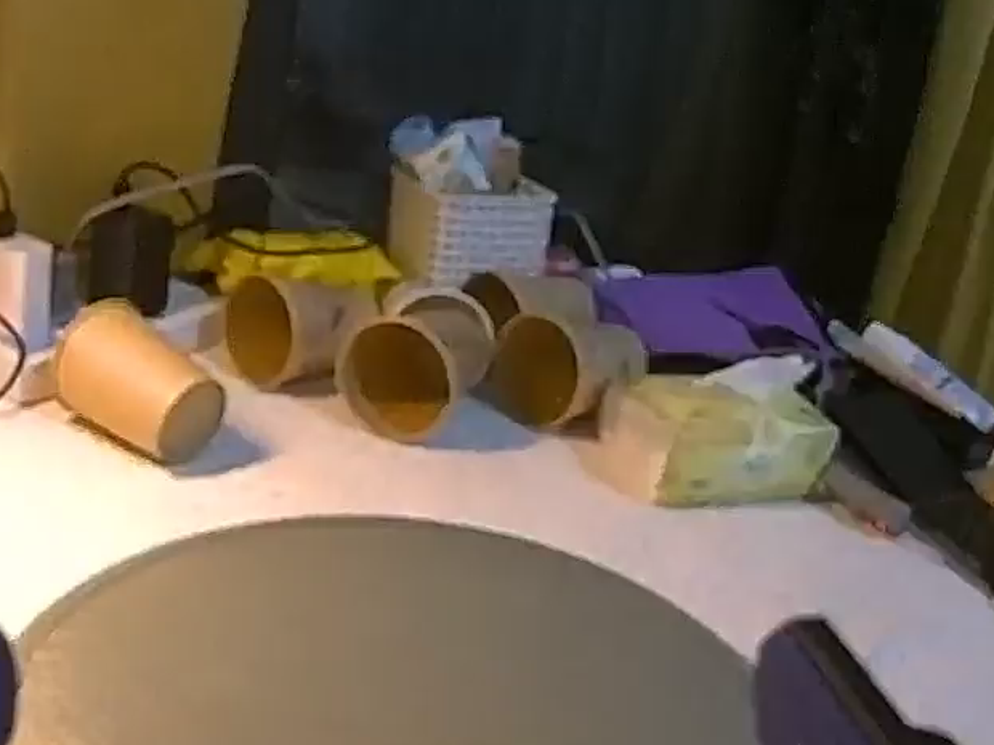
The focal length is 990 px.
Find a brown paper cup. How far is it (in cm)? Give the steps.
Pixel: (121, 378)
Edge pixels: (67, 329), (203, 447)
Apparent size = sqrt((203 - 67)**2 + (447 - 329)**2) = 180 px
Real size ~ 9.9 cm
Depth = focal length * real size / apparent size = 990 * 9.9 / 180 = 54.5 cm
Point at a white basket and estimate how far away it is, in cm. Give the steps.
Pixel: (441, 234)
Edge pixels: (388, 223), (551, 237)
Apparent size = sqrt((551 - 388)**2 + (237 - 223)**2) = 164 px
Real size ~ 12.1 cm
Depth = focal length * real size / apparent size = 990 * 12.1 / 164 = 73.0 cm
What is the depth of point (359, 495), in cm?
51.4
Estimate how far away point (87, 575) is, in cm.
40.8
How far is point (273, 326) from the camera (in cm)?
63.0
